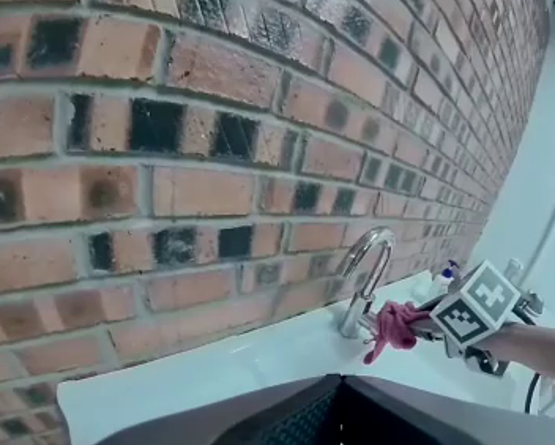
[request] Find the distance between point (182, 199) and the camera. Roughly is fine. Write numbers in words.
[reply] Ten inches
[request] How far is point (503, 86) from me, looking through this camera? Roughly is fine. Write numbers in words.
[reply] Twenty-two inches
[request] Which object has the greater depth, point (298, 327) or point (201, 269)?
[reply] Point (298, 327)
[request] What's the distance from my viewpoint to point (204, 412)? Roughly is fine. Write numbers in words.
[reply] Three inches
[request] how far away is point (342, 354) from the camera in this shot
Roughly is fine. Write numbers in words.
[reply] Sixteen inches
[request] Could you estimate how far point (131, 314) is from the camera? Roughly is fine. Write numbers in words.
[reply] Ten inches
